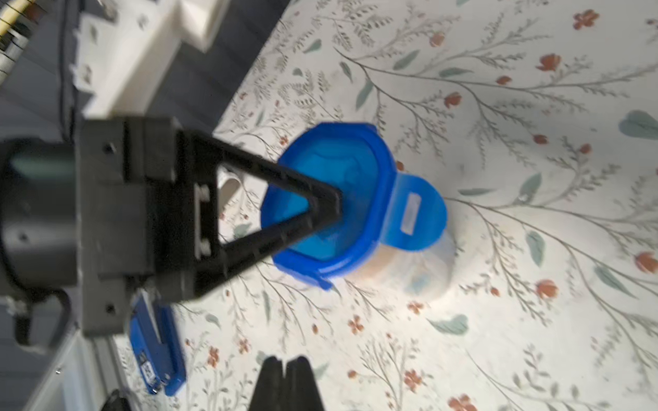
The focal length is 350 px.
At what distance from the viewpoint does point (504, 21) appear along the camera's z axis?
0.337 meters

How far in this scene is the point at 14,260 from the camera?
0.105 metres

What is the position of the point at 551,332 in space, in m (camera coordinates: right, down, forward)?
(0.141, 0.075, 0.251)

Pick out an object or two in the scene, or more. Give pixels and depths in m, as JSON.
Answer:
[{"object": "blue lid", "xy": [347, 157], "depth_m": 0.191}]

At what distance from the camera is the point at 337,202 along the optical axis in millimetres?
167

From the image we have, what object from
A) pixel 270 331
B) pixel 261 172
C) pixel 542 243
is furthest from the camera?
pixel 270 331

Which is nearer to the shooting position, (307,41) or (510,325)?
(510,325)

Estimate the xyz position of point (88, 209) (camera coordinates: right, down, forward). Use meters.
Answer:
(-0.072, 0.001, 0.097)

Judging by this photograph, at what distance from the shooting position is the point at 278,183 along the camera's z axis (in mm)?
155

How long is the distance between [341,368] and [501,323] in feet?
0.430

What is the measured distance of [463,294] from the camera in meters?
0.284

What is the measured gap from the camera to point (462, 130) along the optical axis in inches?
12.76

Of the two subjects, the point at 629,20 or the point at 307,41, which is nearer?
the point at 629,20

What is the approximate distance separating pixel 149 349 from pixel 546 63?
479 mm

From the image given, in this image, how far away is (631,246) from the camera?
0.244 metres

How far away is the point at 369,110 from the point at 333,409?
10.69 inches

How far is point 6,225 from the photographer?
0.103m

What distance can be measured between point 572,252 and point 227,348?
1.065 ft
